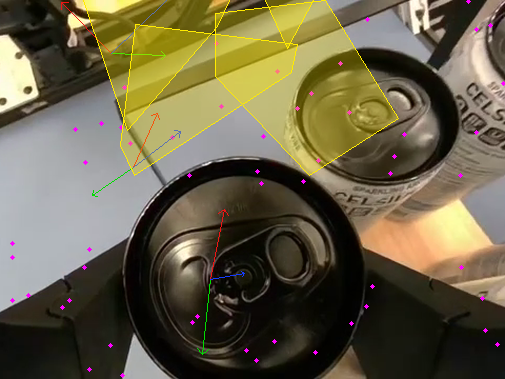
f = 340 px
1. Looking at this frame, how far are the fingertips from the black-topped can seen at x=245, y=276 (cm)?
2.7 cm
